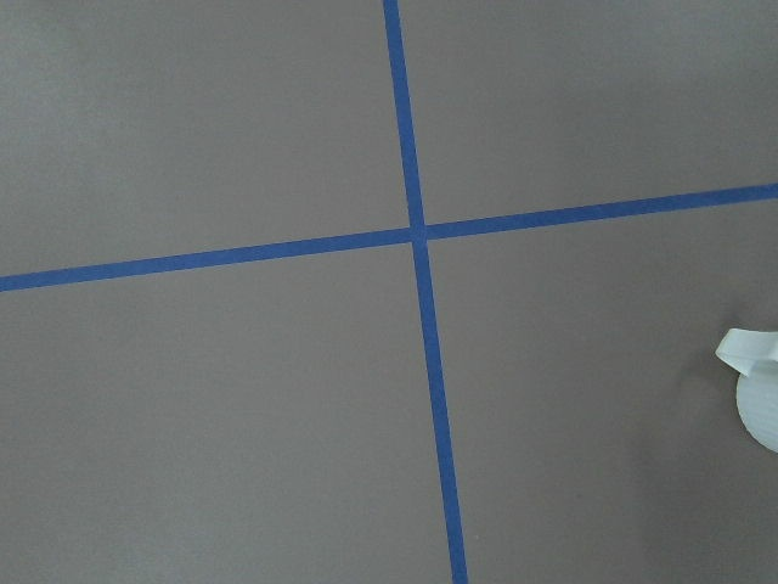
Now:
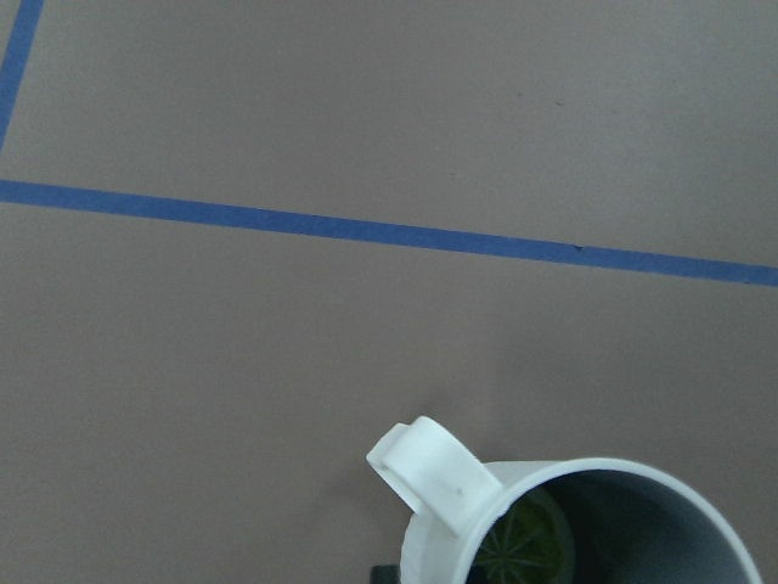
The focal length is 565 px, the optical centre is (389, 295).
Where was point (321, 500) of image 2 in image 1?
[680, 377]
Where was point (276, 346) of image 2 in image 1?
[630, 292]
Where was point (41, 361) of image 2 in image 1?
[496, 331]
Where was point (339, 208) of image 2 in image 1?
[647, 191]
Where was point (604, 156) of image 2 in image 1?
out of view
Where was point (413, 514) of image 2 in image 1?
[740, 374]
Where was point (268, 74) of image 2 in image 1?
[574, 104]
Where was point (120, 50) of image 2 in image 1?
[471, 113]
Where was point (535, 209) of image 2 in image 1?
out of view
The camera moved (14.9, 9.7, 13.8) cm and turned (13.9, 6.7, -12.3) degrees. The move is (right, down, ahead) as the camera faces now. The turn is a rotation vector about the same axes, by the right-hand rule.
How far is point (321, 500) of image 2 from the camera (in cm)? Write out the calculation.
Same point in image 1: (680, 377)
Lens distortion: small
Without the rotation = (680, 377) rotated by (-13.9, -6.7, 12.3) degrees = (581, 573)
Shift in x = 581 - 321 = 260 px
Pixels from centre = 581 - 389 = 192 px
Depth = (focal length · move right - pixels from centre · move ahead) / shift = (565 · 14.9 - 192 · 13.8) / 260 = (8418.5 - 2649.6) / 260 = 5768.9 / 260 = 22.2 cm
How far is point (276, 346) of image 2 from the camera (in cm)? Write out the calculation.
Same point in image 1: (630, 292)
Lens distortion: small
Without the rotation = (630, 292) rotated by (-13.9, -6.7, 12.3) degrees = (544, 473)
Shift in x = 544 - 276 = 268 px
Pixels from centre = 544 - 389 = 155 px
Depth = (focal length · move right - pixels from centre · move ahead) / shift = (565 · 14.9 - 155 · 13.8) / 268 = (8418.5 - 2139) / 268 = 6279.5 / 268 = 23.4 cm
